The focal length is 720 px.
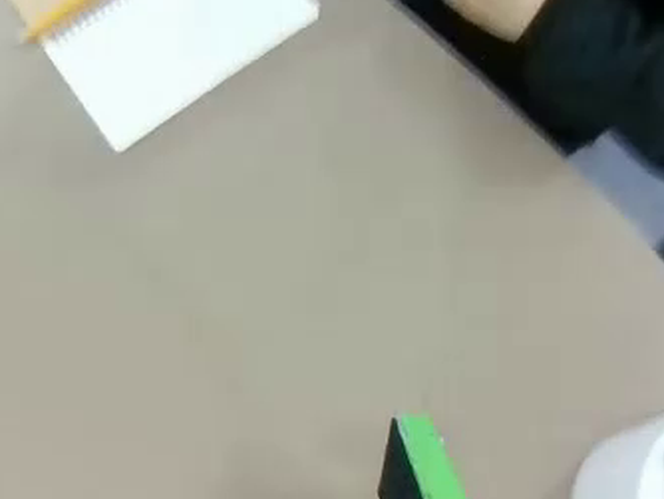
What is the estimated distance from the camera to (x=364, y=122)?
0.56 m

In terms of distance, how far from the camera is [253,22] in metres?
0.59

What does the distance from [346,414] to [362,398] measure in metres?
0.02

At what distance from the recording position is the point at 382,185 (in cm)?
54.2

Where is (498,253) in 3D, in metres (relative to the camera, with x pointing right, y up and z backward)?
(0.122, -0.003, -0.521)

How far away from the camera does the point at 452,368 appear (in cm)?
49.6

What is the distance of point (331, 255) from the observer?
0.53m

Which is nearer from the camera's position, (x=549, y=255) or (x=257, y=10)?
(x=549, y=255)

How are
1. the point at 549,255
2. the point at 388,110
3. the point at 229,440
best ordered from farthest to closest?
the point at 388,110
the point at 549,255
the point at 229,440

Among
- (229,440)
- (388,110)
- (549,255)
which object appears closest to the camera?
(229,440)

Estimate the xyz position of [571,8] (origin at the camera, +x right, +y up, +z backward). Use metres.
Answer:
(0.168, 0.165, -0.464)

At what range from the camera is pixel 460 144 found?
549 mm

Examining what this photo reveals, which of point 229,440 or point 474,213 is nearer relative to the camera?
point 229,440

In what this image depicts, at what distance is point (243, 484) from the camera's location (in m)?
0.48

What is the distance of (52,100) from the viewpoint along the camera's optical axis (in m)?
0.58

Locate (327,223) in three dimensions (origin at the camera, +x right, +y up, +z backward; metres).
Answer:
(-0.003, 0.019, -0.534)

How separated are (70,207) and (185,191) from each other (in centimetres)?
9.6

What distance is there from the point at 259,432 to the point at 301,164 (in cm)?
20.4

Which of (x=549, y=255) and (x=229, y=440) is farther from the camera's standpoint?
(x=549, y=255)

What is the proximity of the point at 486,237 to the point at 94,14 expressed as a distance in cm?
39.5

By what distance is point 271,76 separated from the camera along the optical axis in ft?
1.89

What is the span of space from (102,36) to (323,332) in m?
0.33

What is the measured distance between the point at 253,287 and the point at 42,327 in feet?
0.55
